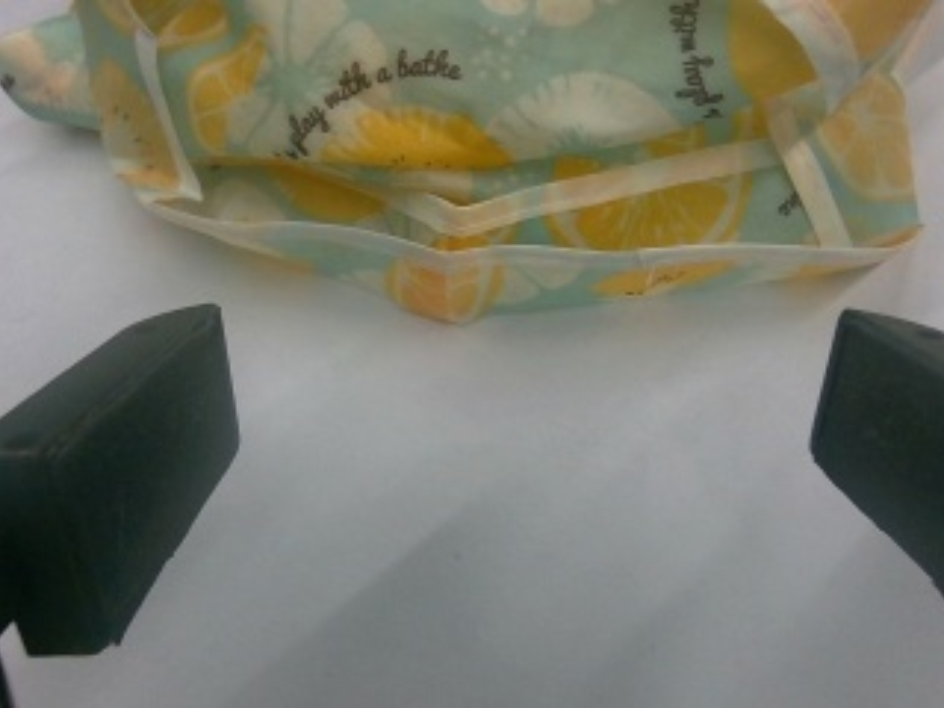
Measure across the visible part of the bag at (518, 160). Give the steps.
True size ≈ 21.2 cm
Edge pixels: (110, 160), (910, 160)
Size in the image = 910 - 110 = 800 px
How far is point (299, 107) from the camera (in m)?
0.14
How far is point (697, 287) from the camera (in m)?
0.15
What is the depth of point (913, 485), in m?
0.08
